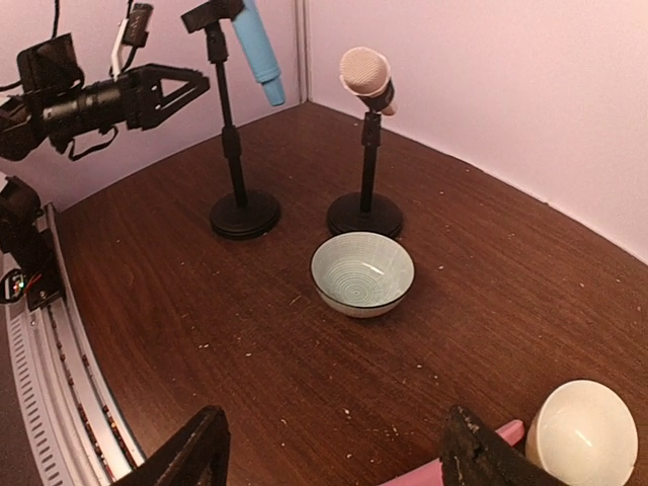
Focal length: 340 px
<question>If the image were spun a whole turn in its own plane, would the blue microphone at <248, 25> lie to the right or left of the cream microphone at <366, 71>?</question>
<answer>Left.</answer>
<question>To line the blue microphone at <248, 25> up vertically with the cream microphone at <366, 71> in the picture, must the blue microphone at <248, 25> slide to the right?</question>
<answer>Yes.</answer>
